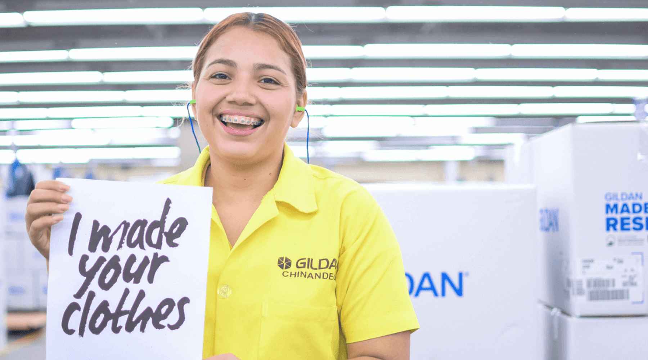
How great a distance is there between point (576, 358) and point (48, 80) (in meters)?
8.37

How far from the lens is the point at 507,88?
8398 mm

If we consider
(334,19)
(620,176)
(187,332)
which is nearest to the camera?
(187,332)

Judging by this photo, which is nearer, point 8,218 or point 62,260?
point 62,260

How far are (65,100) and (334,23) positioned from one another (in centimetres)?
579

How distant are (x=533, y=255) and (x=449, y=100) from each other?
797 centimetres

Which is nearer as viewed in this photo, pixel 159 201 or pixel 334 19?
pixel 159 201

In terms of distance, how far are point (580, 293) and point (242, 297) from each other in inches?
43.3

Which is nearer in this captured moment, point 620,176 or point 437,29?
point 620,176

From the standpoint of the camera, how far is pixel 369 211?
103cm

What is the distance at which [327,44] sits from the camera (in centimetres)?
619

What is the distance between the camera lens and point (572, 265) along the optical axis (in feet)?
5.06

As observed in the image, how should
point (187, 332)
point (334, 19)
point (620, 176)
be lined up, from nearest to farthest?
point (187, 332) < point (620, 176) < point (334, 19)

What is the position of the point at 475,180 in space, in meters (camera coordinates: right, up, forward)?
(5.56, -0.01, 18.44)

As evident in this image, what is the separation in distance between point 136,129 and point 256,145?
11409mm

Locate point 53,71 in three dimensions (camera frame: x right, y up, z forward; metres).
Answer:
(-3.99, 1.59, 7.40)

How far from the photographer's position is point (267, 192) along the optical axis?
109 centimetres

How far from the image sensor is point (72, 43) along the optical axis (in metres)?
6.32

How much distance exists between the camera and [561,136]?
62.9 inches

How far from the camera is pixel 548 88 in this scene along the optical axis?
831 cm

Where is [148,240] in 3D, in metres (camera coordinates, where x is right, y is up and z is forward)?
(-0.32, -0.11, 0.91)

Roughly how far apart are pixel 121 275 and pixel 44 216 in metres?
0.17

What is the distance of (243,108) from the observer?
1.00m
